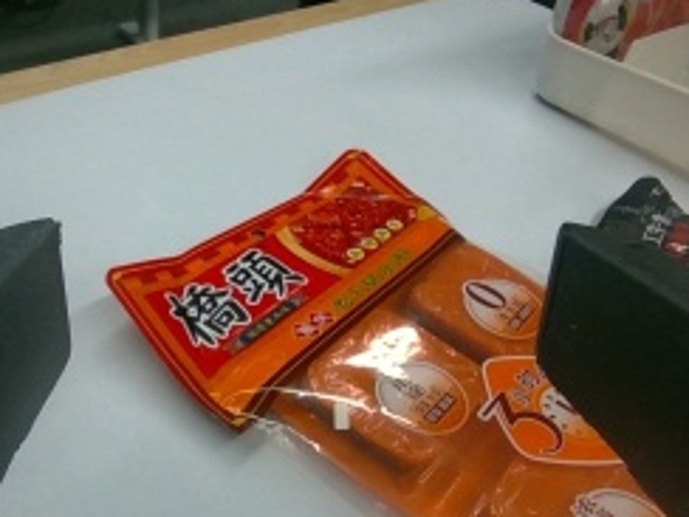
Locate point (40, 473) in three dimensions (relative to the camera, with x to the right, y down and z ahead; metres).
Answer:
(-0.106, 0.075, 0.201)

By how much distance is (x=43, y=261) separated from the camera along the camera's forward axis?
0.282ft

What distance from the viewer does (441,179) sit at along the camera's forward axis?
390mm

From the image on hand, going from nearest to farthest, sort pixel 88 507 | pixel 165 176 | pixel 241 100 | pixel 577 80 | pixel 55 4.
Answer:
pixel 88 507 < pixel 165 176 < pixel 241 100 < pixel 577 80 < pixel 55 4

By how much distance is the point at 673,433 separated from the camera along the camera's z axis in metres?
0.082

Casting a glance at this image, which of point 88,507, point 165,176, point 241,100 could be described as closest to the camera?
point 88,507

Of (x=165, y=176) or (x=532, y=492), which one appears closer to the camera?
(x=532, y=492)

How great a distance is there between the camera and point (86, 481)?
0.203m

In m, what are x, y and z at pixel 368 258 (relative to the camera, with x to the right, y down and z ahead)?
(0.011, 0.000, 0.304)

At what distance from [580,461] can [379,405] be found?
0.235 ft

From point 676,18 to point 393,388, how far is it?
1.295ft

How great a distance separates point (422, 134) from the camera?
428mm

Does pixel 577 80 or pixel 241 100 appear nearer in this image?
pixel 241 100

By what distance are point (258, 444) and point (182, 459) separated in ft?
0.095

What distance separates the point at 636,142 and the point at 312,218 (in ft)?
0.840

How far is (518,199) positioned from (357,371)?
0.194 m

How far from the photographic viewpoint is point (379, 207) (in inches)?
13.46

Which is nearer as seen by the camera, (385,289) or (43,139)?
(385,289)

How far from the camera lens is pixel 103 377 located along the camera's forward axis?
236mm

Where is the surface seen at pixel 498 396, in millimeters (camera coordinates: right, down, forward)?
(58, 53, 241)

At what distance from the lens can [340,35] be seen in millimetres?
532

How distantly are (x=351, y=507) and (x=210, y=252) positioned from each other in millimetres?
133

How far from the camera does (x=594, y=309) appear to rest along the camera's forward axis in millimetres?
95
